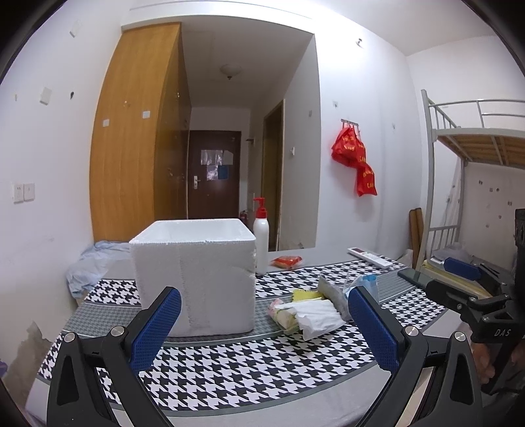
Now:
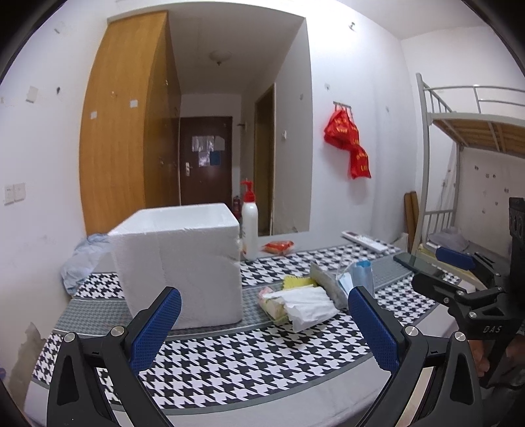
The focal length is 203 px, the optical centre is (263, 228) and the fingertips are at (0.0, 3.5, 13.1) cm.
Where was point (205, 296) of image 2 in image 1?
[220, 305]
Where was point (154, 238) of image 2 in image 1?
[175, 249]
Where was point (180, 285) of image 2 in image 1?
[196, 294]
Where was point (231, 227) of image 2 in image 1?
[249, 241]
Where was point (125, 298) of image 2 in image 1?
[141, 305]
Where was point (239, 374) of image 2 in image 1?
[251, 379]
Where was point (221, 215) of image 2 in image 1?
[237, 229]
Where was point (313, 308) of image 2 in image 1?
[322, 318]
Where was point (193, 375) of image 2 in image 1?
[206, 380]
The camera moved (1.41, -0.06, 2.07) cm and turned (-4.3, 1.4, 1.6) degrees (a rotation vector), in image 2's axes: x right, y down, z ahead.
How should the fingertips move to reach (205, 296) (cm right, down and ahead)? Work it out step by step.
In image 1: (220, 305)
Lens distortion: too large to triangulate
Depth by eye ≈ 26.0 cm
Right of the camera ≈ -8.1 cm
Down from the camera ≈ 9.3 cm
From the fingertips = (right, down, depth) − fingertips = (-8.1, 9.3, 26.0) − (0.0, 3.5, 13.1) = (-8.1, 5.8, 12.9) cm
Between the fingers? no
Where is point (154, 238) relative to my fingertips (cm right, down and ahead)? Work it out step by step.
In image 1: (175, 249)
Lens distortion: too large to triangulate
Depth by eye ≈ 21.8 cm
Right of the camera ≈ -13.2 cm
Down from the camera ≈ 1.3 cm
From the fingertips = (right, down, depth) − fingertips = (-13.2, 1.3, 21.8) − (0.0, 3.5, 13.1) = (-13.2, -2.2, 8.7) cm
Between the fingers? no
